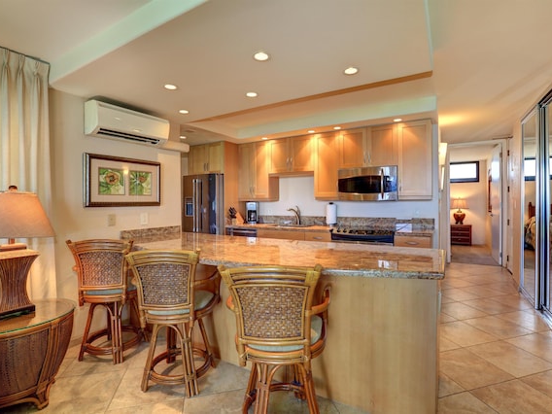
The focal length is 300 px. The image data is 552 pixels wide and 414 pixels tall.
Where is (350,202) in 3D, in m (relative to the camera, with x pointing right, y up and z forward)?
(1.16, 0.07, 4.71)

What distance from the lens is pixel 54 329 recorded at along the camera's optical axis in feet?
6.11

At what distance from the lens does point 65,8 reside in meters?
1.81

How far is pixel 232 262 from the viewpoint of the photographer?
6.08 feet

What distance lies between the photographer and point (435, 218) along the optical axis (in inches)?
159

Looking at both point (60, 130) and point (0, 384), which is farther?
point (60, 130)

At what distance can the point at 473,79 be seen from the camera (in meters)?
2.76

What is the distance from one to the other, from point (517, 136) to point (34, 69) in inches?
212

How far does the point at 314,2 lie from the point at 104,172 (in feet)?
7.96

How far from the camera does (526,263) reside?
3.88 m

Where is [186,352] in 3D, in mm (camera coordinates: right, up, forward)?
(-568, -921, 1944)

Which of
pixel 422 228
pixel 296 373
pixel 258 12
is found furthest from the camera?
pixel 422 228

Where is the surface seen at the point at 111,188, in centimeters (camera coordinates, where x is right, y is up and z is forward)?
(-160, 18, 299)

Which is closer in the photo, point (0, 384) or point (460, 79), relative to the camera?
point (0, 384)

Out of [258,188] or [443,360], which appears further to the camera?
[258,188]

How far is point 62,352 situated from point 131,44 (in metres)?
1.97

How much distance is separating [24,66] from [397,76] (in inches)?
112

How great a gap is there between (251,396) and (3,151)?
2.39 m

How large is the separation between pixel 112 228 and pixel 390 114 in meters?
3.33

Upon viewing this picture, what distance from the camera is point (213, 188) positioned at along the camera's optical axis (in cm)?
502

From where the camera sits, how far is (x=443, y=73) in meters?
2.66

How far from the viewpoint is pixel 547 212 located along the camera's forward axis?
3.08 metres

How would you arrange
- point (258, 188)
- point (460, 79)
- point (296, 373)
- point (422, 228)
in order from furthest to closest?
point (258, 188), point (422, 228), point (460, 79), point (296, 373)
